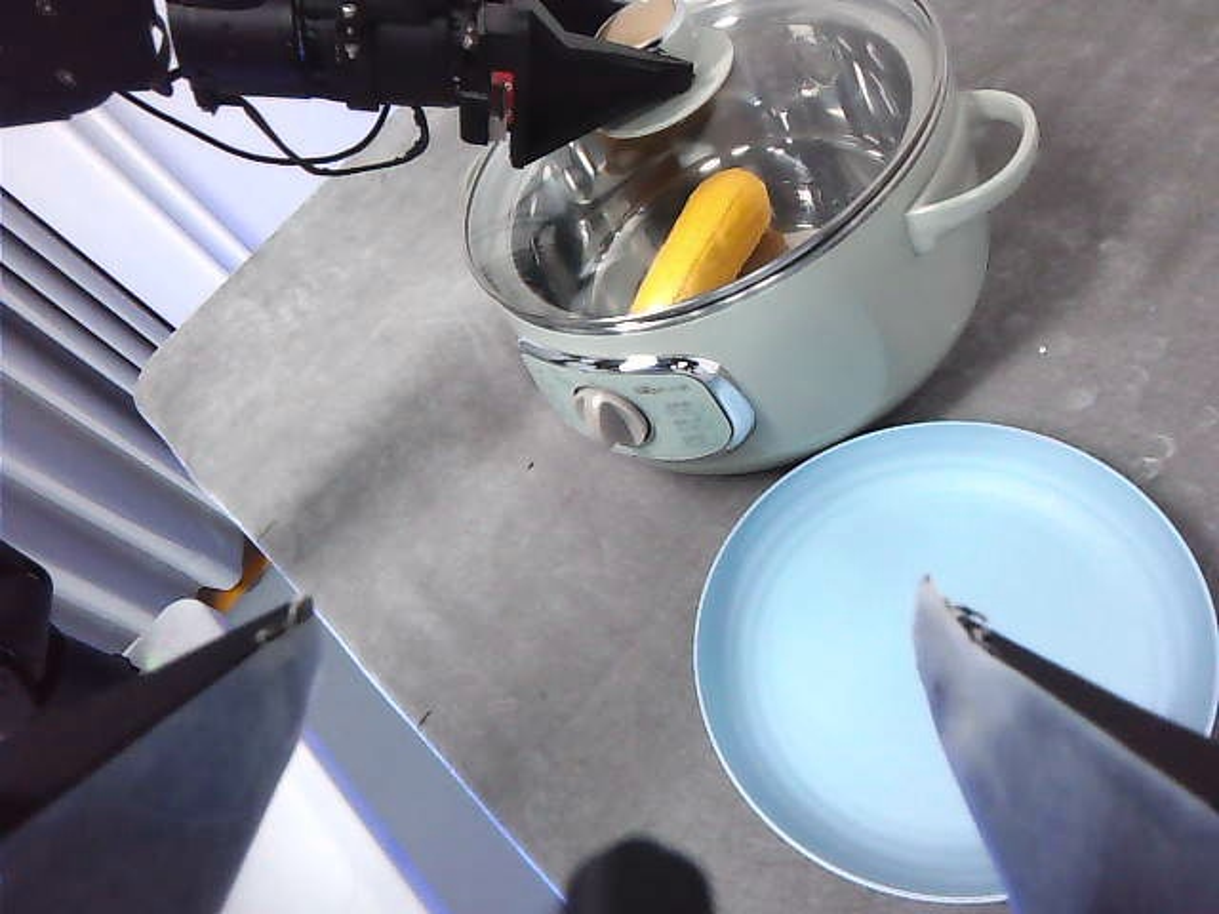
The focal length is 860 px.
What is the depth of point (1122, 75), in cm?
49.2
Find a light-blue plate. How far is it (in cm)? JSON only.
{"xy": [1021, 524], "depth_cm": 37.3}
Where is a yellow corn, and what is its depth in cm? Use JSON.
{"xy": [720, 223], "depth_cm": 44.7}
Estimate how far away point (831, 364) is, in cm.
37.2
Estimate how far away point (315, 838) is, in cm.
45.9
